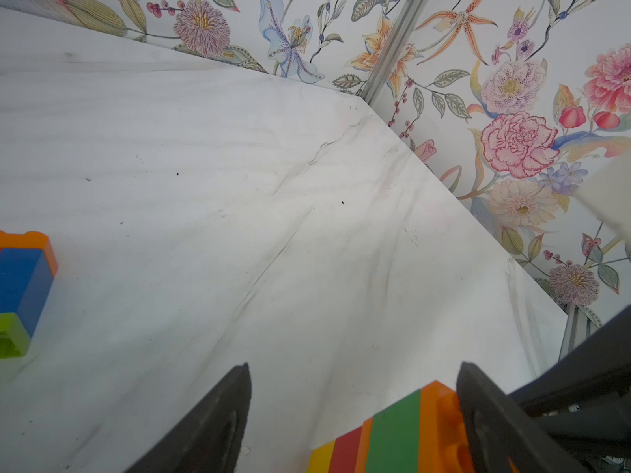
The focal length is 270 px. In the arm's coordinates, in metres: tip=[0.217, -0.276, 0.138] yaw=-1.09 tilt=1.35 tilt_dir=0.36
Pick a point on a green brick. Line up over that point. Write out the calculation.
Green brick: pixel (394, 444)
Where the gripper would land: (259, 455)
Error right in the image ≈ 0.027 m
Error up in the image ≈ -0.012 m (measured in the arm's xy plane; from this camera angle, the point appears above the landing spot)
Image right, in the arm's axes = (cos(yaw), sin(yaw)) = (cos(-1.09), sin(-1.09)) = (0.462, -0.887)
Image up, in the arm's axes = (-sin(yaw), cos(yaw)) = (0.887, 0.462)
Move = error right * image right + error up * image up = 0.027 * (0.462, -0.887) + (-0.012) * (0.887, 0.462) = (0.002, -0.029) m
Target = tip + move = (0.217, -0.276) + (0.002, -0.029) = (0.219, -0.305) m
Distance to move = sqrt(0.002^2 + (-0.029)^2) = 0.029 m
Lined up already (within 0.02 m)? 0.029 >= 0.02, so no
